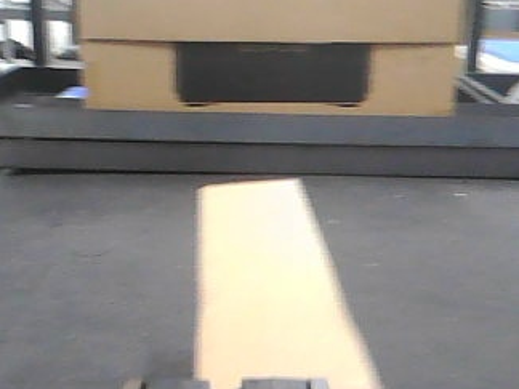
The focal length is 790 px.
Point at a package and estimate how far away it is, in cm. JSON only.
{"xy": [241, 20], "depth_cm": 95.7}
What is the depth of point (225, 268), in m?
0.338
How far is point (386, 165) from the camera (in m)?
0.990
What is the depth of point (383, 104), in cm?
100.6
